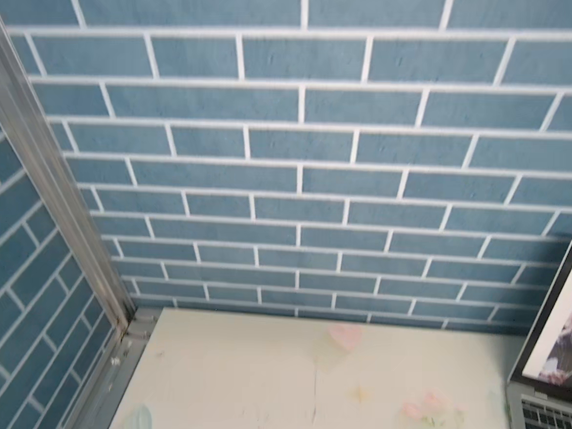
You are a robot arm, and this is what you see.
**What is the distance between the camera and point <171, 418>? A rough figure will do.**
16 inches

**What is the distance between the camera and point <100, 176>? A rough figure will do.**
17 inches

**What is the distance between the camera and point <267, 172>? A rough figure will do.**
16 inches

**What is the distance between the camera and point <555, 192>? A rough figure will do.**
15 inches

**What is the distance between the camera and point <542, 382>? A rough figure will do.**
17 inches

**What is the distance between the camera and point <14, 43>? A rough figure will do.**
14 inches

